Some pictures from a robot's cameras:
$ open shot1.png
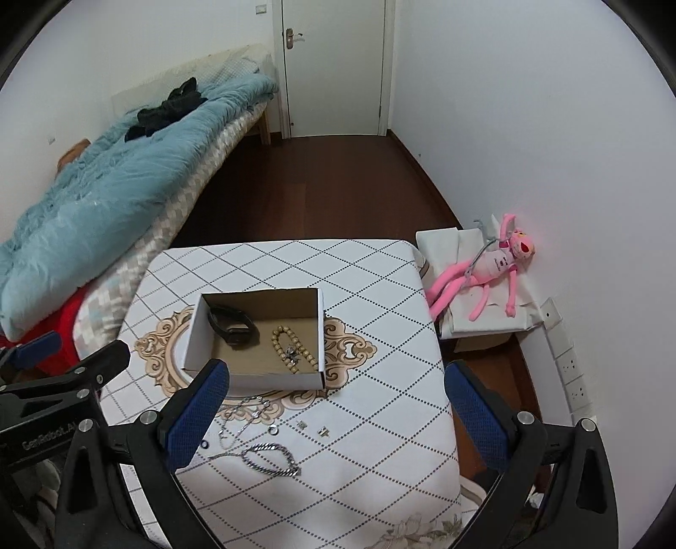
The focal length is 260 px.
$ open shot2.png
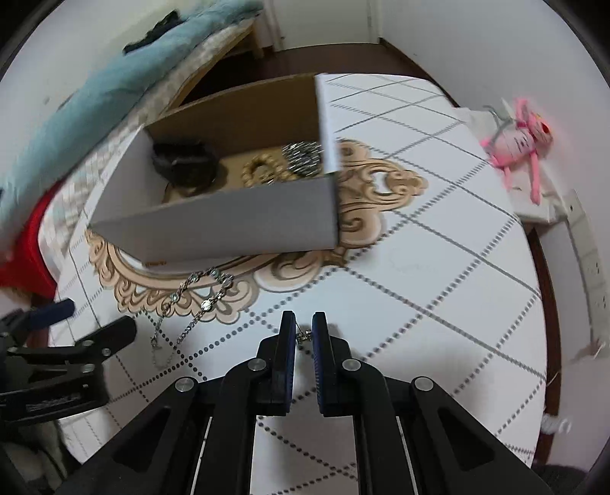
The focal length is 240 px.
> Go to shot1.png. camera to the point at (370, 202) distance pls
1.37 m.
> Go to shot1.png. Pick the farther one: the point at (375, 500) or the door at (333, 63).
The door at (333, 63).
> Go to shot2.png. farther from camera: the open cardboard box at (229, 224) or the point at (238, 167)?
The point at (238, 167).
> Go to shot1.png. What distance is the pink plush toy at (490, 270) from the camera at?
0.72 m.
